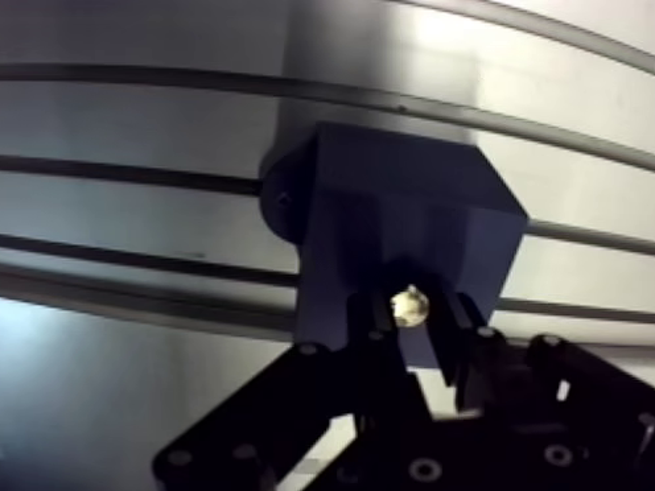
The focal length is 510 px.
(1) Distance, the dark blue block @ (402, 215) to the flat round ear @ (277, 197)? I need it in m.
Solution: ~0.080 m
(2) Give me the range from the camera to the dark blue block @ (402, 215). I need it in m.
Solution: ~0.165 m
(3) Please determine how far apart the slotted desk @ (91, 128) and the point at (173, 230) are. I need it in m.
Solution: ~0.066 m
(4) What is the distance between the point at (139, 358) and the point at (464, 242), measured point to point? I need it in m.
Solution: ~0.202 m
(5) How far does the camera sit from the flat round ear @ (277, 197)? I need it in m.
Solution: ~0.228 m
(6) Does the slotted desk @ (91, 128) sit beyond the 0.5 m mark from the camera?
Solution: no
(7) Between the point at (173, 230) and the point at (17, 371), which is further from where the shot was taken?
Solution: the point at (17, 371)
